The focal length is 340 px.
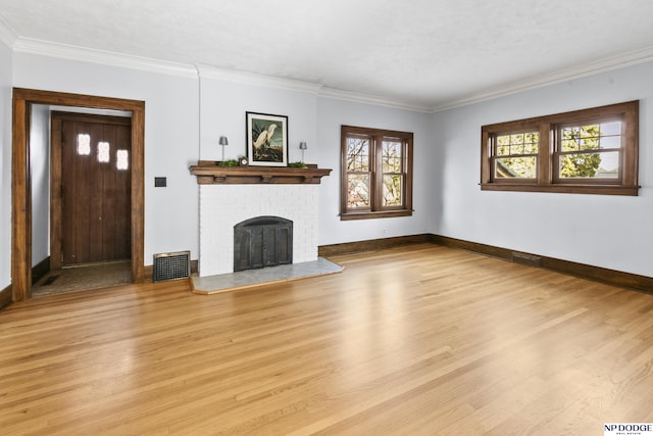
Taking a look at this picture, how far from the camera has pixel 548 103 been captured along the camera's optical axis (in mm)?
5188

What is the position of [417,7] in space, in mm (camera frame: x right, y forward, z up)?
(835, 3115, 1922)

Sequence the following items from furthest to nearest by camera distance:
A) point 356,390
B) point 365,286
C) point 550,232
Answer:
point 550,232, point 365,286, point 356,390

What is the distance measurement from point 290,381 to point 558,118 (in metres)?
5.28

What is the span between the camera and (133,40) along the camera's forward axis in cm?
382

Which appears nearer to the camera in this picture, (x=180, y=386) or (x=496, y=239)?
(x=180, y=386)

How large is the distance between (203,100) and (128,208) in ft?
7.95

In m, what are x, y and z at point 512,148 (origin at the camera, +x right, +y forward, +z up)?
(3.21, 5.87, 1.20)

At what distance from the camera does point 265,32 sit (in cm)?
364

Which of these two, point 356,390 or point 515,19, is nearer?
point 356,390

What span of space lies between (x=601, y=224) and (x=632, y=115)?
1420 mm

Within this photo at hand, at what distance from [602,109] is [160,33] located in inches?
220

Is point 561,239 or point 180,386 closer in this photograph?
point 180,386

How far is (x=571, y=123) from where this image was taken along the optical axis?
16.4ft

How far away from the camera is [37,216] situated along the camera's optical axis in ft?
15.3

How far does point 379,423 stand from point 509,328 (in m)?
1.88

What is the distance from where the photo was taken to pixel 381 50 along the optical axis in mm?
4152

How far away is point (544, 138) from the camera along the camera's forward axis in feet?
17.3

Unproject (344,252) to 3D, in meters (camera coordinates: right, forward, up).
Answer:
(0.33, 6.37, -0.65)

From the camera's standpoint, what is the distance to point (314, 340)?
9.48 ft

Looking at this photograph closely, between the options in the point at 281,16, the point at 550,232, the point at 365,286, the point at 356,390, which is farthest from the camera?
the point at 550,232

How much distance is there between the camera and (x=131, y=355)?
103 inches

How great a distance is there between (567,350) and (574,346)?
0.13 metres
